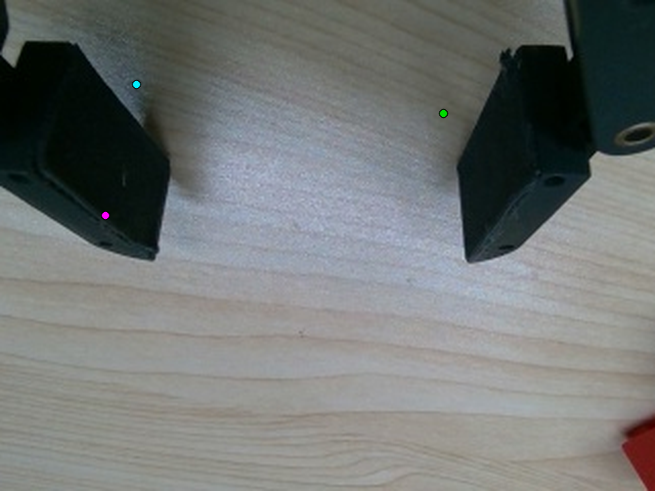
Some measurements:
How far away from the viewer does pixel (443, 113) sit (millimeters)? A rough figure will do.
97 mm
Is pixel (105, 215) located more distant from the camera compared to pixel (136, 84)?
no
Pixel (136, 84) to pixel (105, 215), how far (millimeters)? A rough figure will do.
38 mm
